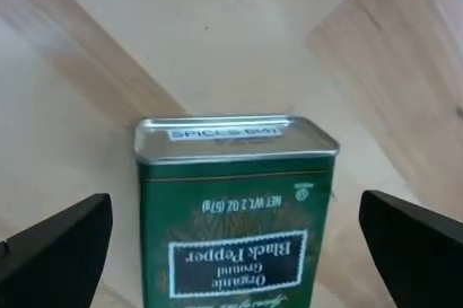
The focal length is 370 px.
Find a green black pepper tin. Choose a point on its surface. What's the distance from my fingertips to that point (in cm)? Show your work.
Where the fingertips would meet: at (245, 212), depth ~ 10.9 cm
Green black pepper tin: at (236, 237), depth ~ 10.8 cm
Ahead = object depth - fingertip depth = 10.8 - 10.9 = -0.1 cm
Right of the fingertips ~ -0.3 cm
Down from the fingertips ~ 0.7 cm
Straight-line distance = sqrt(ahead**2 + right**2 + down**2) = sqrt((-0.1)**2 + (-0.3)**2 + 0.7**2) = 0.8 cm
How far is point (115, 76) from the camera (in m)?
0.116
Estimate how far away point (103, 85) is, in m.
0.116
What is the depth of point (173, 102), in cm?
12.2
